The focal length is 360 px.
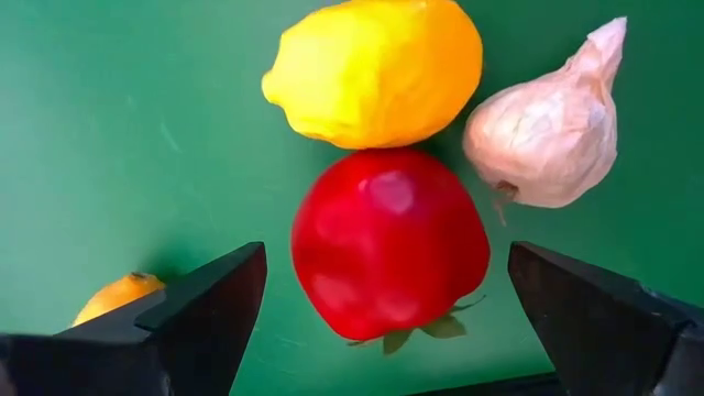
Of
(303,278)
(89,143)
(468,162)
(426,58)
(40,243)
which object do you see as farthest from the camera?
(40,243)

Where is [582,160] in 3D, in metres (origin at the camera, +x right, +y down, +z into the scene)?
(0.067, -0.012, 0.105)

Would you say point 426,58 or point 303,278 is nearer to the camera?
point 426,58

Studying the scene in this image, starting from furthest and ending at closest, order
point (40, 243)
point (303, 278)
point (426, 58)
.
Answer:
point (40, 243) > point (303, 278) > point (426, 58)

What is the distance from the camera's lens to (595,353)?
0.243 ft

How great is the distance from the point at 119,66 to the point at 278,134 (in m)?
0.08

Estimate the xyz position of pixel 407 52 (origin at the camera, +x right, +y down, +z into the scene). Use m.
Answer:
(0.014, -0.041, 0.097)

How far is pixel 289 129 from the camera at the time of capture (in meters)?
0.16

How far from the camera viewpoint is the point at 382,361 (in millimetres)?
203

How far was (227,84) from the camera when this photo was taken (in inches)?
6.00

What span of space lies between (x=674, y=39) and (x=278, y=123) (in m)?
0.15

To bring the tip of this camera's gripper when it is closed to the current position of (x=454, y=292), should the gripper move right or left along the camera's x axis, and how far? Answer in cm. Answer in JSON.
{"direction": "right", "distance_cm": 1.9}

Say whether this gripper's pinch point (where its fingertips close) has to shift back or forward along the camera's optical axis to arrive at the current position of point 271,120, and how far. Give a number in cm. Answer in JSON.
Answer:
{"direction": "forward", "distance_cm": 4.7}

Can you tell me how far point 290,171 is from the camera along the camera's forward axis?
0.17 metres

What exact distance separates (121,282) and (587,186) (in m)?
0.20

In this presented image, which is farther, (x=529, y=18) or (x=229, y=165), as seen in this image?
(x=229, y=165)

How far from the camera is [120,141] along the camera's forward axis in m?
0.17

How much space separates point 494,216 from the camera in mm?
160

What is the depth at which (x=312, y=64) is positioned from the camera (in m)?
0.10

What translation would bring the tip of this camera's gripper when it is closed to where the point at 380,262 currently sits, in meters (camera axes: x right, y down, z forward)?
(-0.003, -0.002, -0.009)

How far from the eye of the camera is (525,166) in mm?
110

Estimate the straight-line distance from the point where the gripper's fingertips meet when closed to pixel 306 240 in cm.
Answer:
2.7

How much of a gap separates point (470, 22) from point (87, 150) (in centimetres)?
18.3

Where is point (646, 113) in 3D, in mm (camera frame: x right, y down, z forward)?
(112, -34, 136)

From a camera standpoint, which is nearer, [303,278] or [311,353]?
[303,278]

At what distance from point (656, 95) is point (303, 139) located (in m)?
0.14

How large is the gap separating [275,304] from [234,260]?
11.5 cm
